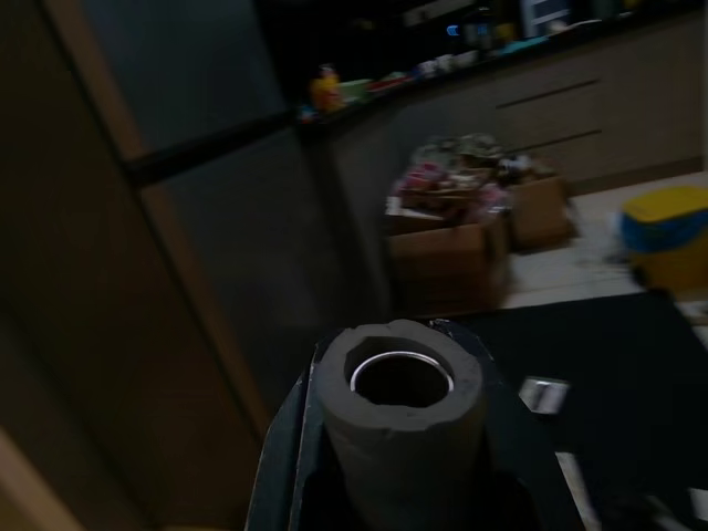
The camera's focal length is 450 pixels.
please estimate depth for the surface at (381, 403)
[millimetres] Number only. 76
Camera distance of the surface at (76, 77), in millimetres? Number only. 638
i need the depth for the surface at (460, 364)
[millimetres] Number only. 71
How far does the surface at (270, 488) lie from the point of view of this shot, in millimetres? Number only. 63
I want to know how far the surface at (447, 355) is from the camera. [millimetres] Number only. 72
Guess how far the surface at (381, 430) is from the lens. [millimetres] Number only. 61
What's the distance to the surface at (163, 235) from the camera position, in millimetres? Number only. 745
